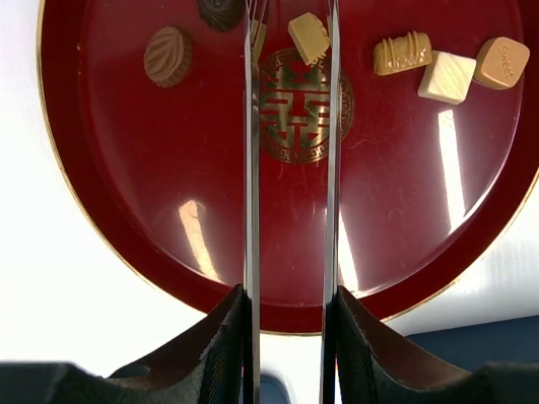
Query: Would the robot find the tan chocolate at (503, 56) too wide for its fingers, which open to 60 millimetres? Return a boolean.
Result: false
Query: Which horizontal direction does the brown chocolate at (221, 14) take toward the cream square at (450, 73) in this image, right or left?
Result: right
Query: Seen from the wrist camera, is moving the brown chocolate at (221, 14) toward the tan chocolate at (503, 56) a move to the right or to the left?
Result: right
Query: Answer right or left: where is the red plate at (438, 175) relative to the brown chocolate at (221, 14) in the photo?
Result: right
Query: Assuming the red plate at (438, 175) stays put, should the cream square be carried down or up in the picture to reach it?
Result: down
